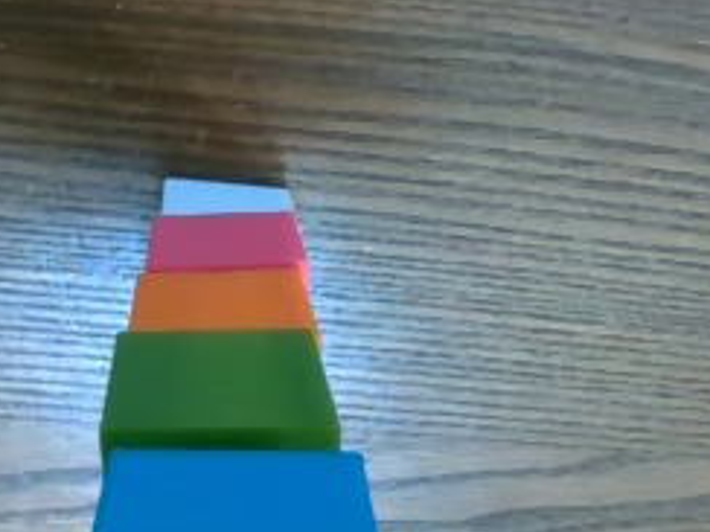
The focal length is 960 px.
<question>Quick one: the green cube seen at (219, 393) or the point at (341, 219), which is farther out from the camera?</question>
<answer>the point at (341, 219)</answer>
<question>Please verify whether the lens is less than 9cm from the orange cube seen at (225, 300).</question>
<answer>nope</answer>
<question>Given the point at (595, 295) and the point at (155, 91), return the one farther from the camera.</question>
<answer>the point at (595, 295)</answer>
<question>Depth reading at the point at (53, 428) in cm? No need to be exact.</question>
<answer>around 21cm</answer>
